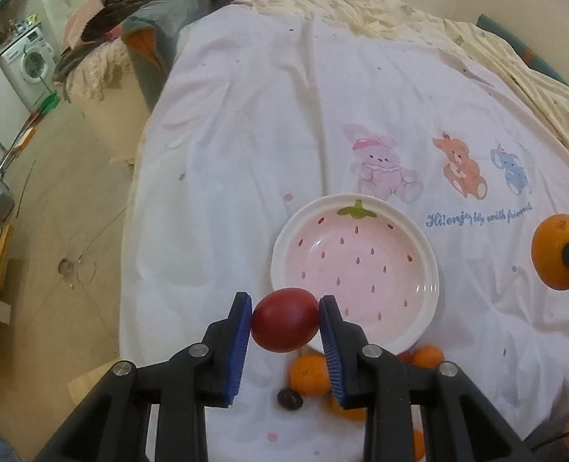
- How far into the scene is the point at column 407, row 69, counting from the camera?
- 50.2cm
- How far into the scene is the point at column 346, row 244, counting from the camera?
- 30.9cm
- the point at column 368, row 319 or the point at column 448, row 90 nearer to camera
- The point at column 368, row 319
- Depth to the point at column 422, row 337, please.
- 25.1cm
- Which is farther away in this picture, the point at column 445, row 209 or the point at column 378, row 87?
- The point at column 378, row 87
